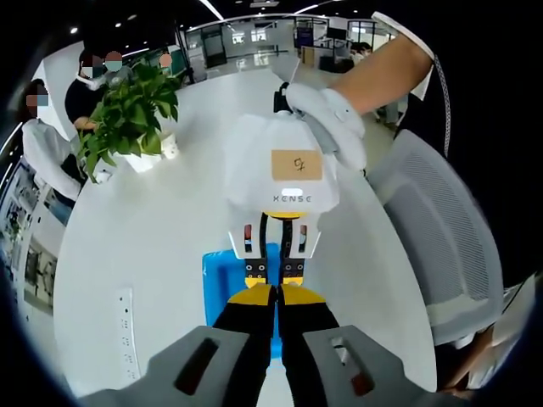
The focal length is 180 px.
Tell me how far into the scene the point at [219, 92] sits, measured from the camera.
Around 87.4 centimetres.
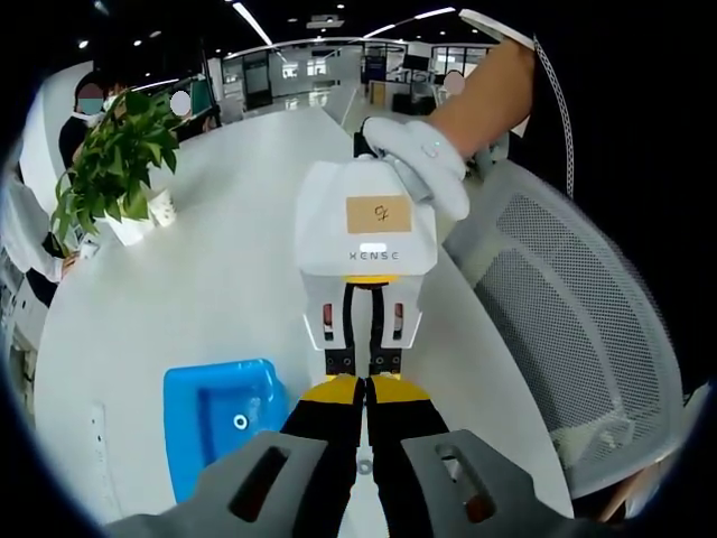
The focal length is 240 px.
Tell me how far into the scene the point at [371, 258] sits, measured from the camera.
Around 9.4 centimetres.
